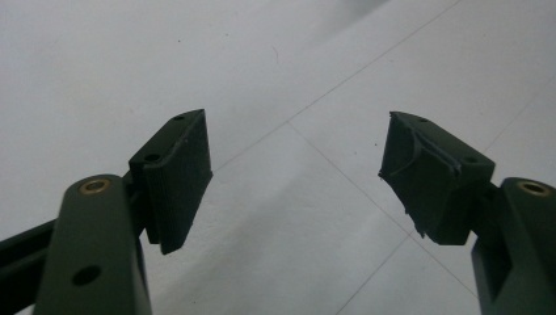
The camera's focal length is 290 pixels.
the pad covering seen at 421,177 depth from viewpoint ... 8.9 centimetres
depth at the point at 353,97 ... 18.5 centimetres
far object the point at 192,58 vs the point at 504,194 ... the point at 192,58
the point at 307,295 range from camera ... 12.7 centimetres
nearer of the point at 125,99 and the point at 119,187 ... the point at 119,187
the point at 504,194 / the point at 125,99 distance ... 19.9 centimetres
